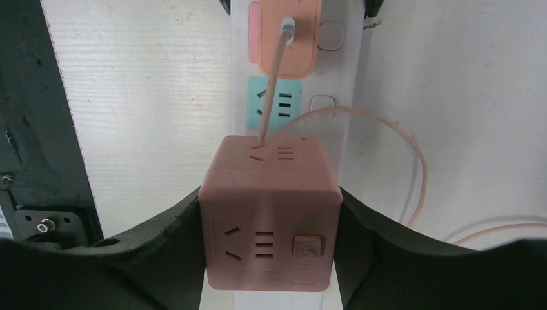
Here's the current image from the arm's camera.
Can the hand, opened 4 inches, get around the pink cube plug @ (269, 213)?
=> Yep.
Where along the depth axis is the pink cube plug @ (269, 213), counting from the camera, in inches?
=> 4.3 inches.
